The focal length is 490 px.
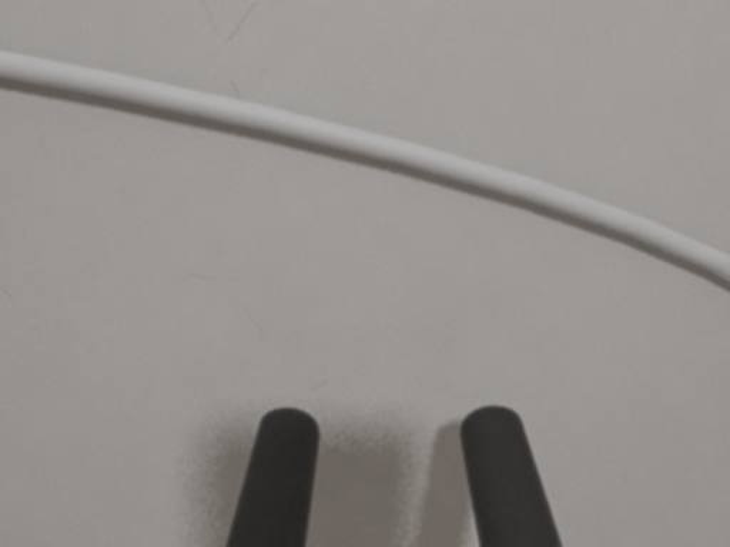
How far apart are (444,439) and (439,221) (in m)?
0.06

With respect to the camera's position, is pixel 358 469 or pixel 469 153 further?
pixel 358 469

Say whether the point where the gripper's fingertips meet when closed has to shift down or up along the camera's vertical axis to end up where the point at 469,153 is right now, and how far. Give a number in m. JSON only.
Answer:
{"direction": "up", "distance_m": 0.062}

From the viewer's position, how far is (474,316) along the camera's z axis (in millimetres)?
125

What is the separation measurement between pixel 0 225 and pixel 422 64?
101 mm

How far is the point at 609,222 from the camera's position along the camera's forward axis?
114 mm

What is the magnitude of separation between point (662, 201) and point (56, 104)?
138 millimetres

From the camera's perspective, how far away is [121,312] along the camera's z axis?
120 millimetres

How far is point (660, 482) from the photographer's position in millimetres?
144

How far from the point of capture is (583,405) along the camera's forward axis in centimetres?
13.5

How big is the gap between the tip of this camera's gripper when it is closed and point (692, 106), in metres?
0.10

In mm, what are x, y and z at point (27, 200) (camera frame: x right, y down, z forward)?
(-76, -16, 111)

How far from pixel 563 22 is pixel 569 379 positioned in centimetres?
8.7

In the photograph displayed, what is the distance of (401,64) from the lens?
0.11 metres

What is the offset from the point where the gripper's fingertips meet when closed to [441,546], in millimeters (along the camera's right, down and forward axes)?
(17, 48, 37)

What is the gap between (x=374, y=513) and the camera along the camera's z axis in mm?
143

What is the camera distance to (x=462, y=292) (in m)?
0.12

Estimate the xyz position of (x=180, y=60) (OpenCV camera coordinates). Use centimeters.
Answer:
(-3.9, -4.5, 10.3)

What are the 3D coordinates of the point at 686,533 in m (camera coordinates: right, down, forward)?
(0.098, 0.079, 0.151)

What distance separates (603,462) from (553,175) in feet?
0.28

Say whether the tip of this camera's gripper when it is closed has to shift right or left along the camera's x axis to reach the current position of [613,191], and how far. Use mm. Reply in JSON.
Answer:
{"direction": "right", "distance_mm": 53}

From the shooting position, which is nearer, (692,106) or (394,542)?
(692,106)

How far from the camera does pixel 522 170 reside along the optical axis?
0.11 m

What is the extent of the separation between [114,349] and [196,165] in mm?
51
